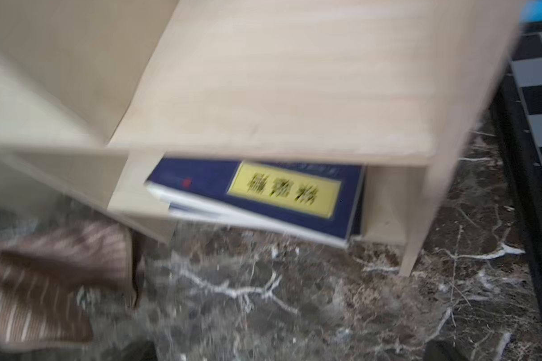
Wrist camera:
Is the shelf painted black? No, it's a pale wood color.
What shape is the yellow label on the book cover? The yellow label is a rectangle.
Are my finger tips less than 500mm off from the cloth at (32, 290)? Yes
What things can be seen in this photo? A light wooden shelf, books, a striped brown fabric item, and a dark marbled floor are in view.
